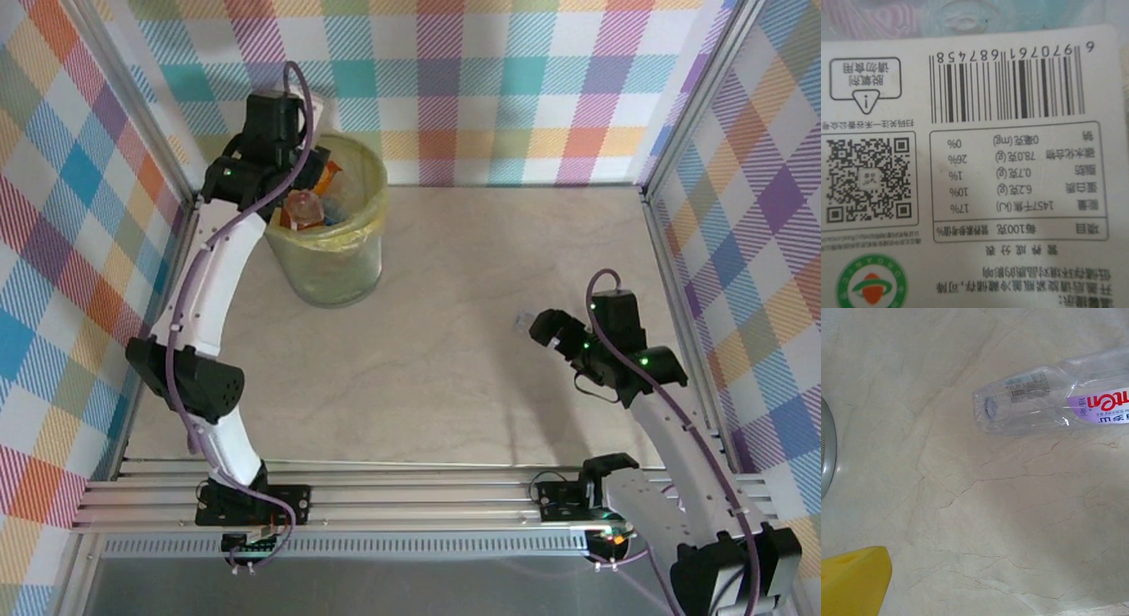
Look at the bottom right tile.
Prompt: How big is the sideways gap from the hand to the bottle @ 1085,398, and which way, in cm? No need to be exact. Use a full sentence.
Response: The left/right gap between the gripper fingers and the bottle @ 1085,398 measures 5 centimetres right.

Prompt: How much approach distance remains between the fingertips and the bottle @ 1085,398, in cm? No need to be exact. Use a full sentence.
Response: The gripper's remaining advance to be level with the bottle @ 1085,398 is 11 centimetres.

